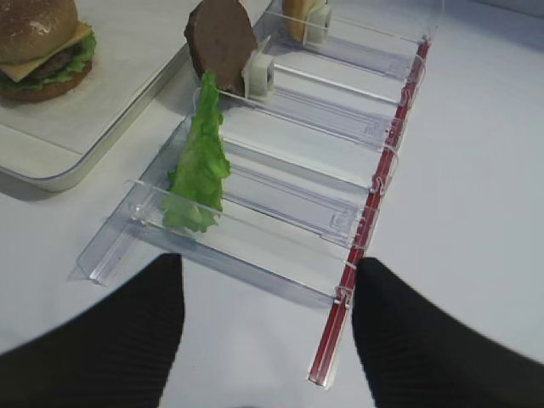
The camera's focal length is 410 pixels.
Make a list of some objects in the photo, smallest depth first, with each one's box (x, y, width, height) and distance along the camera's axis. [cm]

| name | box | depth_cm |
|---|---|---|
| green lettuce leaf | [163, 72, 67, 160] | 27.2 |
| burger bun | [0, 0, 78, 65] | 34.4 |
| hamburger | [0, 0, 96, 102] | 35.7 |
| white tray | [0, 0, 199, 191] | 35.9 |
| brown patty | [184, 0, 74, 96] | 36.5 |
| brown patty | [28, 47, 47, 32] | 37.5 |
| green lettuce leaf | [0, 34, 97, 59] | 39.7 |

